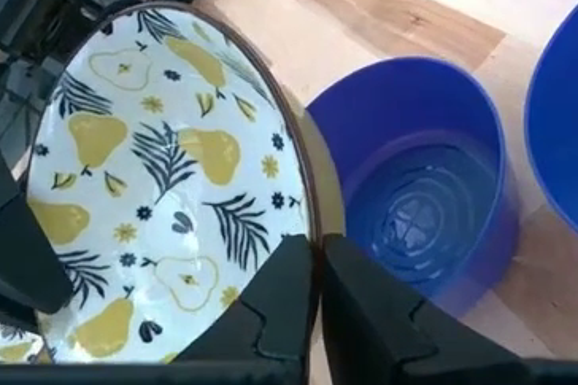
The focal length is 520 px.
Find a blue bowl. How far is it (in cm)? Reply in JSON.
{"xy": [405, 118], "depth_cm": 24.9}
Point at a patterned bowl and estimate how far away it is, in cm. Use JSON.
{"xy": [173, 190], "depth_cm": 18.8}
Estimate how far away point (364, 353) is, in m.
0.073
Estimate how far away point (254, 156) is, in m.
0.159
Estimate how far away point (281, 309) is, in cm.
7.1
